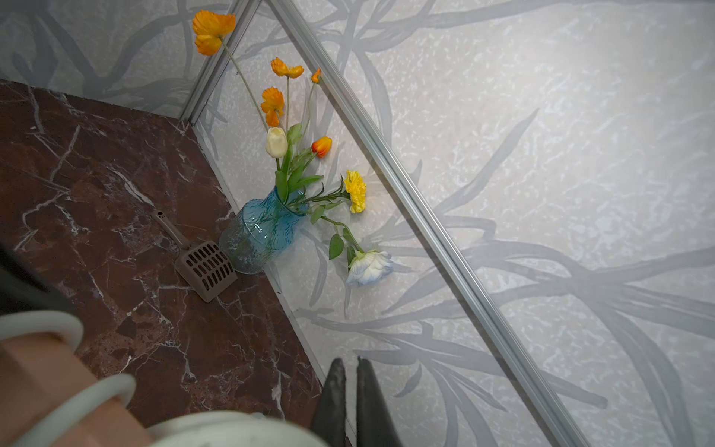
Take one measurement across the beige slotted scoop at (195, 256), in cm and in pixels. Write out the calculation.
True span ≈ 19.7 cm
Edge pixels: (154, 210), (224, 288)
Apparent span = sqrt((224 - 154)^2 + (288 - 210)^2) = 105 px
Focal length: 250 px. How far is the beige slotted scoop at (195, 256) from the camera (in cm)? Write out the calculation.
Distance from the camera = focal length * true span / apparent span = 250 * 19.7 / 105 = 46.9 cm
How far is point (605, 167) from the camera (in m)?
0.33
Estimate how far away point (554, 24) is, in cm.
34.0
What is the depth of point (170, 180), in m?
0.56
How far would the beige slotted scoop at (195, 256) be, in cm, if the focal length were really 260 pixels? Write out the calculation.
Distance from the camera = focal length * true span / apparent span = 260 * 19.7 / 105 = 48.8 cm
